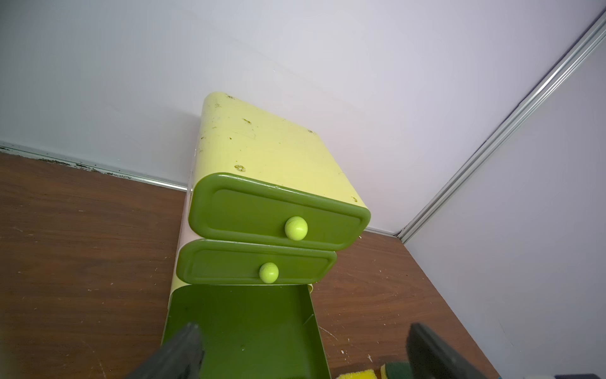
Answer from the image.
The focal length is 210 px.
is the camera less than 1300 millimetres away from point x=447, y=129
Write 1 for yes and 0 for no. 1
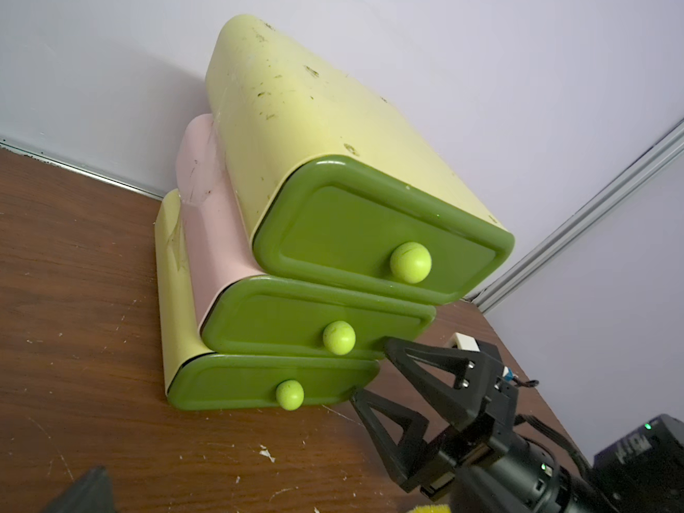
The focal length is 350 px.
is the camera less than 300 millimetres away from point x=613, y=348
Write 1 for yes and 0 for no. 0
